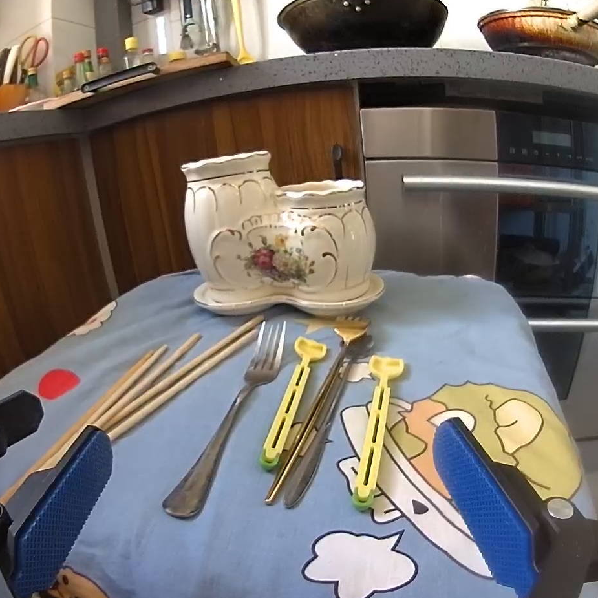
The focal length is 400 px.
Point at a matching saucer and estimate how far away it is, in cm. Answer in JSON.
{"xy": [302, 304], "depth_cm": 34.6}
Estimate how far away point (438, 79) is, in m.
0.436
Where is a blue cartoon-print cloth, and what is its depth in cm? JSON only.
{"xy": [246, 568], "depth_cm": 14.2}
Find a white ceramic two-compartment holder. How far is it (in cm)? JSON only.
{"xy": [280, 238], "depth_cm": 33.2}
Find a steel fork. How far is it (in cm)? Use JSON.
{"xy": [230, 413], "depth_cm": 24.5}
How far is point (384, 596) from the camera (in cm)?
12.1
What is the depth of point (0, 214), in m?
0.458
